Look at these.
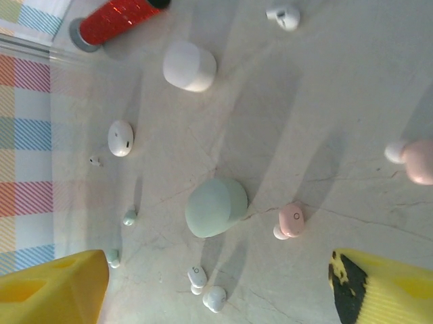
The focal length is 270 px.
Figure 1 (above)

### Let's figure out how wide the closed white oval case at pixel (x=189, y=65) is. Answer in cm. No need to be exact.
4 cm

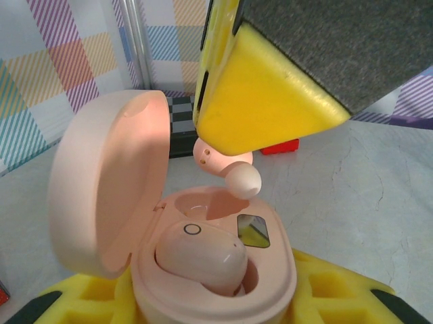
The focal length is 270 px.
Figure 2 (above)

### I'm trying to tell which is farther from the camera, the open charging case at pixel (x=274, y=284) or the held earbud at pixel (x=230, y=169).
The held earbud

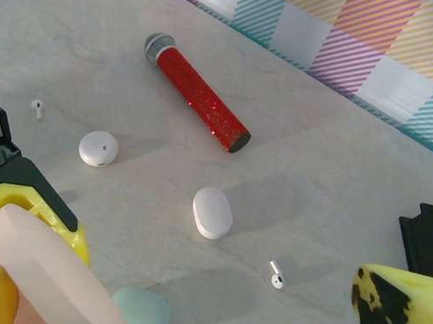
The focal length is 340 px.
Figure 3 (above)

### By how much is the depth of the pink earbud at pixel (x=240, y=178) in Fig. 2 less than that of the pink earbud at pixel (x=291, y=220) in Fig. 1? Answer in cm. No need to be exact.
8 cm

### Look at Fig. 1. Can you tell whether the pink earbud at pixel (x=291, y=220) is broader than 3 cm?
No

